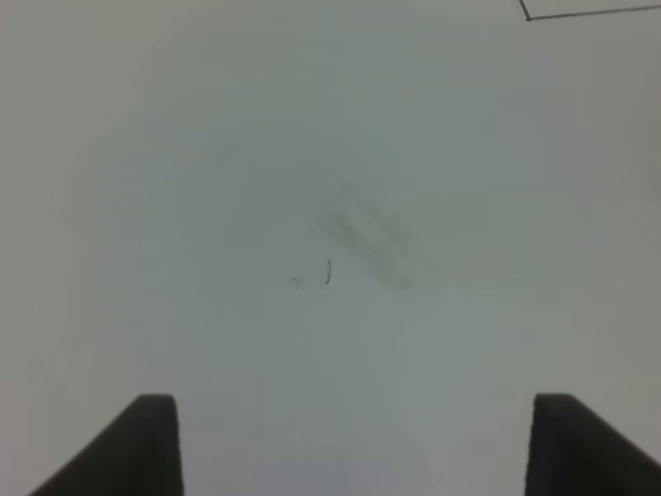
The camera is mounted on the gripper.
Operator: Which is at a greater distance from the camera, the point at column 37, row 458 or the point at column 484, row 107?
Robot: The point at column 484, row 107.
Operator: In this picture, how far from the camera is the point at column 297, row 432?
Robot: 13.4 in.
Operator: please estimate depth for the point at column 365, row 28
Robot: 18.9 in.
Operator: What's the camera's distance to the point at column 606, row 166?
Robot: 16.4 in.
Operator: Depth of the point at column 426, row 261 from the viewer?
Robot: 15.2 in.
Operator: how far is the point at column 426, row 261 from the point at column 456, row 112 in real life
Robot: 4.1 in.
